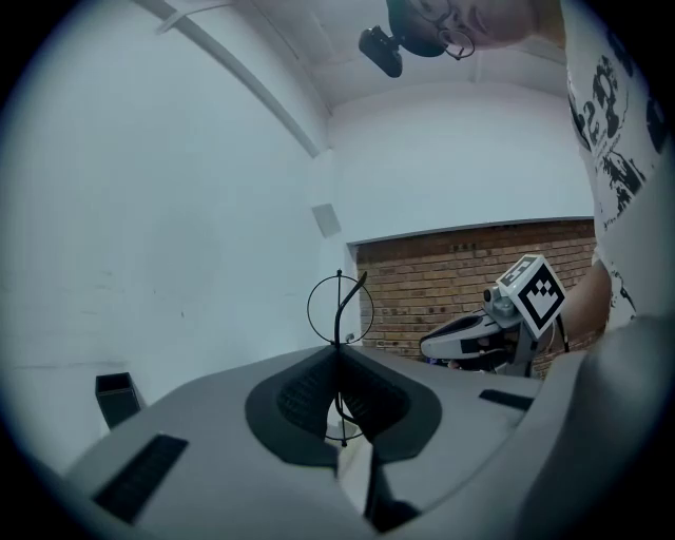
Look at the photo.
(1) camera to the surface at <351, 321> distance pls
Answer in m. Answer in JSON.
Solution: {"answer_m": 1.101}
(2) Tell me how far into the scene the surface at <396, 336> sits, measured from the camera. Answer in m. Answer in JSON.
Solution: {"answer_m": 1.099}
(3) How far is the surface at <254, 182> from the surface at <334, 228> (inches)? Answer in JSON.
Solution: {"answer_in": 23.8}
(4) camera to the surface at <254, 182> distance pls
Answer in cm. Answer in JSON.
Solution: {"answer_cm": 64.7}
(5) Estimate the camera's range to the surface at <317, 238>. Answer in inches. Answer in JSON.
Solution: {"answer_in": 44.6}
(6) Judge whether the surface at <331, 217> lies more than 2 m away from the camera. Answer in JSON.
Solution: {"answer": false}
